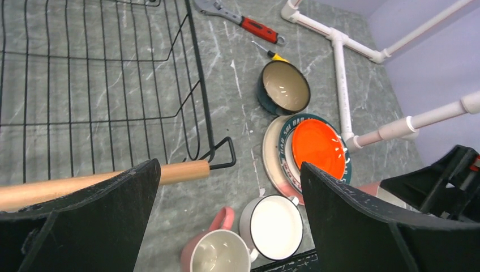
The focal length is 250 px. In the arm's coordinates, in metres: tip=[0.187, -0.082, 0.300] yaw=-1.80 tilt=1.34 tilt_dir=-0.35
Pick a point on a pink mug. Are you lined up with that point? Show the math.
Pink mug: pixel (215, 252)
Where the gripper would land if lowered straight down: (157, 215)
Error right in the image ≈ 0.093 m
Error up in the image ≈ -0.053 m
Image right, in the arm's axes = (cos(yaw), sin(yaw)) = (cos(-1.80), sin(-1.80)) = (-0.227, -0.974)
Image up, in the arm's axes = (-sin(yaw), cos(yaw)) = (0.974, -0.227)
Move = error right × image right + error up × image up = 0.093 × (-0.227, -0.974) + (-0.053) × (0.974, -0.227) = (-0.073, -0.079) m
Goal = tip + move = (0.187, -0.082) + (-0.073, -0.079) = (0.114, -0.161) m
Distance to move = √((-0.073)² + (-0.079)²) = 0.108 m
Lined up (within 0.02 m)? 0.108 ≥ 0.02, so no
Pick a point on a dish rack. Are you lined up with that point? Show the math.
Dish rack: pixel (104, 99)
Where the gripper would land if lowered straight down: (157, 215)
Error right in the image ≈ -0.113 m
Error up in the image ≈ 0.182 m
Image right, in the arm's axes = (cos(yaw), sin(yaw)) = (cos(-1.80), sin(-1.80)) = (-0.227, -0.974)
Image up, in the arm's axes = (-sin(yaw), cos(yaw)) = (0.974, -0.227)
Move = error right × image right + error up × image up = -0.113 × (-0.227, -0.974) + 0.182 × (0.974, -0.227) = (0.203, 0.069) m
Goal = tip + move = (0.187, -0.082) + (0.203, 0.069) = (0.390, -0.013) m
Distance to move = √(0.203² + 0.069²) = 0.214 m
Lined up (within 0.02 m)? 0.214 ≥ 0.02, so no
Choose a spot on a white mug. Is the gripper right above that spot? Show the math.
White mug: pixel (270, 218)
Where the gripper would land if lowered straight down: (157, 215)
Error right in the image ≈ 0.188 m
Error up in the image ≈ 0.001 m
Image right, in the arm's axes = (cos(yaw), sin(yaw)) = (cos(-1.80), sin(-1.80)) = (-0.227, -0.974)
Image up, in the arm's axes = (-sin(yaw), cos(yaw)) = (0.974, -0.227)
Move = error right × image right + error up × image up = 0.188 × (-0.227, -0.974) + 0.001 × (0.974, -0.227) = (-0.042, -0.183) m
Goal = tip + move = (0.187, -0.082) + (-0.042, -0.183) = (0.145, -0.265) m
Distance to move = √((-0.042)² + (-0.183)²) = 0.188 m
Lined up (within 0.02 m)? 0.188 ≥ 0.02, so no
